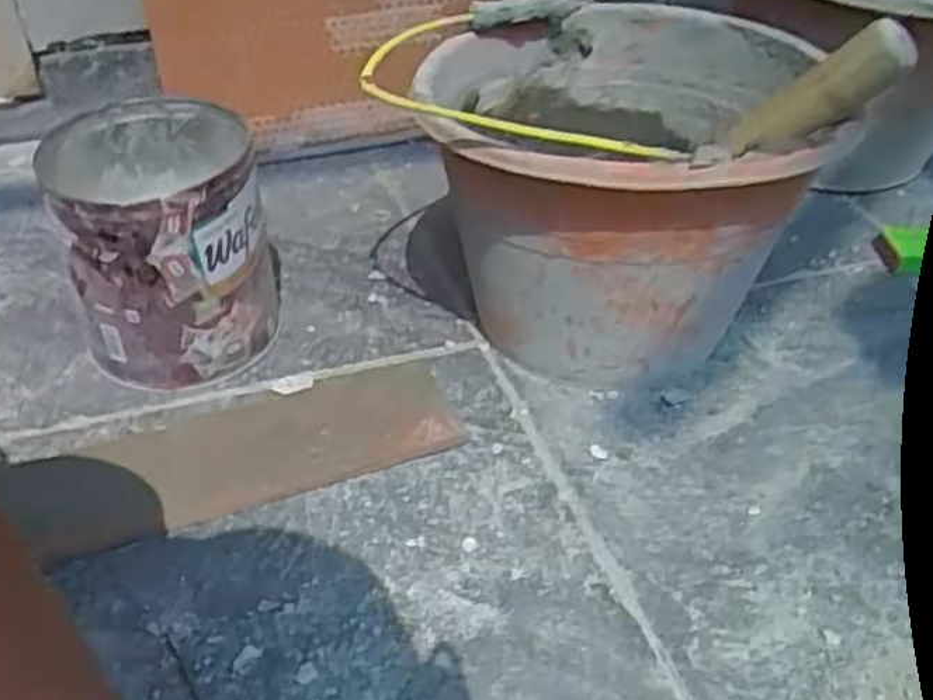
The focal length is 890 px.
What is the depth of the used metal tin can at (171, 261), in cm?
66.2
